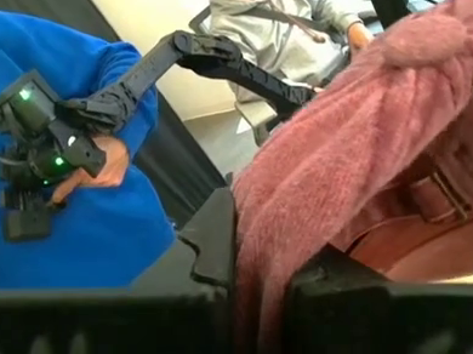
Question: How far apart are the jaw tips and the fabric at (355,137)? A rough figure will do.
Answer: 4 centimetres

